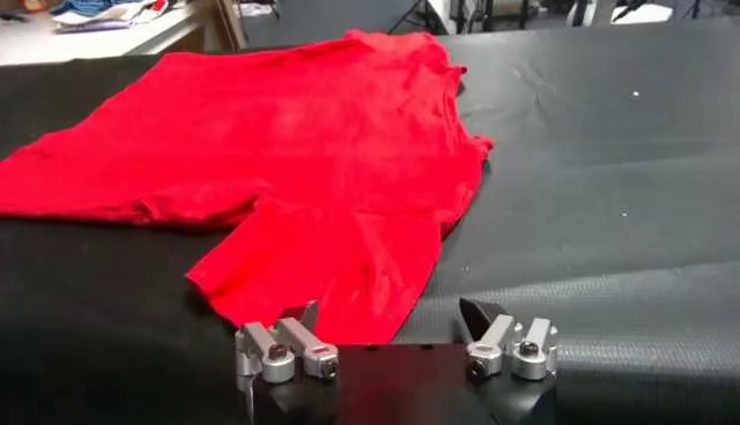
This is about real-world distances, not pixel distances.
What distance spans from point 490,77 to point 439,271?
33.4 centimetres

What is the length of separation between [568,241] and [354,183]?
0.177 meters

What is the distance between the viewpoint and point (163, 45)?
0.965 metres

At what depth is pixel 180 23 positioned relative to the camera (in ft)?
3.339

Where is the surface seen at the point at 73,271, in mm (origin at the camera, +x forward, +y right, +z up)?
(303, -241, -43)

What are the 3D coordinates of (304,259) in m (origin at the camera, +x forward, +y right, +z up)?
(0.268, -0.047, -0.028)

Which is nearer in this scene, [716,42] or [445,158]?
[445,158]

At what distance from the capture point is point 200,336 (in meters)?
0.246

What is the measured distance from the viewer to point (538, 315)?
23.3cm

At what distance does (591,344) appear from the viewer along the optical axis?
0.711 feet

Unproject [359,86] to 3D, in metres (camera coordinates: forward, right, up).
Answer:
(0.493, -0.017, 0.173)

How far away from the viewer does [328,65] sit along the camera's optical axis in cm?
55.7

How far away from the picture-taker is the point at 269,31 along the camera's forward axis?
3.642 meters

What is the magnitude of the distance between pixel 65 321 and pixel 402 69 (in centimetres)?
45.4

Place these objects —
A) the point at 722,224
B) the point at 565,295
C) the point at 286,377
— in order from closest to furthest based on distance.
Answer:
the point at 286,377 < the point at 565,295 < the point at 722,224

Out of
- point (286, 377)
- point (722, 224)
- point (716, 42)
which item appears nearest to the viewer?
point (286, 377)

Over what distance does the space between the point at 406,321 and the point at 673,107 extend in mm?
381

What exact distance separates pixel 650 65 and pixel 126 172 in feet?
2.063

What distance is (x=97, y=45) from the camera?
0.838 m

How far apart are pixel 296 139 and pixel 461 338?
273mm

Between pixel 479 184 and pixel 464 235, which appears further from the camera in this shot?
pixel 479 184

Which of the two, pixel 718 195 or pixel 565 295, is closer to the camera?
pixel 565 295

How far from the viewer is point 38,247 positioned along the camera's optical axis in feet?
1.080
